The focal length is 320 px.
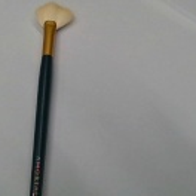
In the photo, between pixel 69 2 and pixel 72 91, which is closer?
pixel 72 91

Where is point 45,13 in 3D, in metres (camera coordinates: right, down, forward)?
(-0.038, -0.060, 0.227)

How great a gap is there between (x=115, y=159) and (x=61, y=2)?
13.7 cm

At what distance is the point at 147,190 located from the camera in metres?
0.157

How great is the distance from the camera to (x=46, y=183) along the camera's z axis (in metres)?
0.157

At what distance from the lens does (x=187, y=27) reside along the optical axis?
0.230 metres

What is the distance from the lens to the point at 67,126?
0.177 metres

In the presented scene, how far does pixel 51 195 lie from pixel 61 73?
7.8cm

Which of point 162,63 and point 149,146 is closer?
point 149,146

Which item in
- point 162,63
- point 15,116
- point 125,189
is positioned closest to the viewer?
point 125,189

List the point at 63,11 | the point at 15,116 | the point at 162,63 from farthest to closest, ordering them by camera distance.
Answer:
1. the point at 63,11
2. the point at 162,63
3. the point at 15,116

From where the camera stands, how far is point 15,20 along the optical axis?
0.232 m

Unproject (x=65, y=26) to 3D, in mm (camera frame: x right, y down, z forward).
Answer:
(-23, -51, 228)

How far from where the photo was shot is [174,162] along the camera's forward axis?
0.166 meters

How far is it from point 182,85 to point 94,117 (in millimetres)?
58

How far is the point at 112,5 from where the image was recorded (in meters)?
0.245

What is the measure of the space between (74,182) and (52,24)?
0.112 meters

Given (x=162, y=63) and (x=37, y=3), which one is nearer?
(x=162, y=63)

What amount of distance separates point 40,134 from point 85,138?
24 millimetres

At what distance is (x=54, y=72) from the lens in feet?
0.662

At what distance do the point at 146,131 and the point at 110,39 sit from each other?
75mm

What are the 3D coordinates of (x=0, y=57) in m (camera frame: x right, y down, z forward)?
(-0.064, -0.027, 0.209)

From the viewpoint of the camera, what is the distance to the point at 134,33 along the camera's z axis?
0.226 metres
